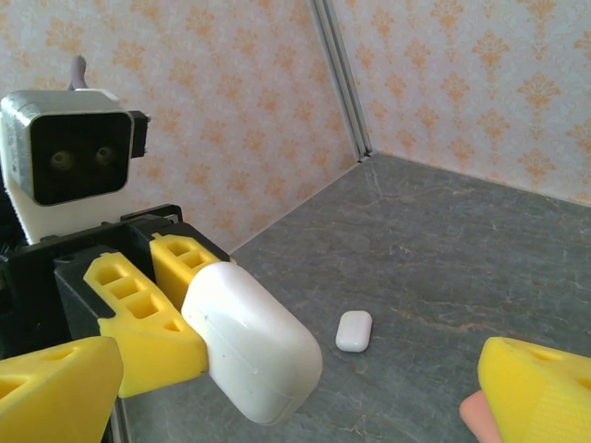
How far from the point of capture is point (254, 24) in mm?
716

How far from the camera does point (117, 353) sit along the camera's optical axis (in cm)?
9.3

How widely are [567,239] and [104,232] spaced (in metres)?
0.57

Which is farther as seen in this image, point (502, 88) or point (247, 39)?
point (247, 39)

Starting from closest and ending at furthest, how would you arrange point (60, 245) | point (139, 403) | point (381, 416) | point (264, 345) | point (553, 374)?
point (553, 374)
point (264, 345)
point (60, 245)
point (381, 416)
point (139, 403)

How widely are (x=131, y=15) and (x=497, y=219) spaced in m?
0.69

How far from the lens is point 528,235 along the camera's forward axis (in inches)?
20.58

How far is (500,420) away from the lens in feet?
0.28

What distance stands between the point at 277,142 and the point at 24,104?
708 mm

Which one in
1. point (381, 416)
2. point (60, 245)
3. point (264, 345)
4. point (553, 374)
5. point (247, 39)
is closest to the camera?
point (553, 374)

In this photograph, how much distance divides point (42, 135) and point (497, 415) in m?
0.17

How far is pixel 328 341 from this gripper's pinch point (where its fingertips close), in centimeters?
43.3

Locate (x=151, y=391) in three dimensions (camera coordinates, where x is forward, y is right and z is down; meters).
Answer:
(0.541, -0.223, 0.262)

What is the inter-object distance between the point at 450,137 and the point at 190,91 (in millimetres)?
513

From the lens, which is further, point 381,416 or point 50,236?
point 381,416

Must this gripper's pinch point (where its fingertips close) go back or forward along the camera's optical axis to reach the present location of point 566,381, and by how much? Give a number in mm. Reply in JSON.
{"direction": "back", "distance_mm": 26}

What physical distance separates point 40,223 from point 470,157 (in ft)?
2.29

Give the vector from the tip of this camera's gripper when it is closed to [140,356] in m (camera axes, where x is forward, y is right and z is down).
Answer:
(0.035, -0.057, 0.014)

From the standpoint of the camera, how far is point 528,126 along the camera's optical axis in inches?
22.13

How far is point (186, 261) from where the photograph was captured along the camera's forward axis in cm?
16.7

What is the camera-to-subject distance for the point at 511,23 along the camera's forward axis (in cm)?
50.1

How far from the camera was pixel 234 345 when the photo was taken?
0.12 m

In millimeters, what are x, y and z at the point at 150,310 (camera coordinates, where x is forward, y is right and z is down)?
(142, -59, 36)

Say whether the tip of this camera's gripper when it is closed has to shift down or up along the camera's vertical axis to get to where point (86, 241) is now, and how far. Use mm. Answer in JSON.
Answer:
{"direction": "up", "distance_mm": 24}

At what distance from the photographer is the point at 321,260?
2.104 feet

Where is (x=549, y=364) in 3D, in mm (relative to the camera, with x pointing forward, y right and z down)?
(74, 52, 30)

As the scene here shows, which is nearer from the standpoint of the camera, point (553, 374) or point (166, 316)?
point (553, 374)
